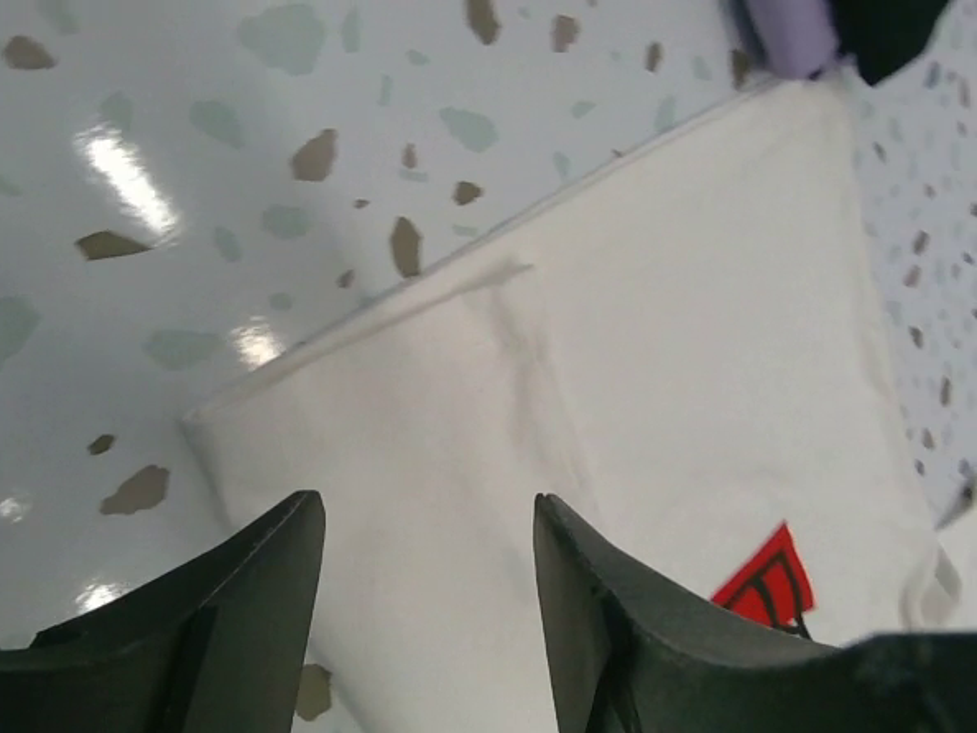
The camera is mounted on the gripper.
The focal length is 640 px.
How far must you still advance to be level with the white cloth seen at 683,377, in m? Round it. 0.13 m or so.
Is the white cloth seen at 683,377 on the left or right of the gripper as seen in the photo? I'd say right.
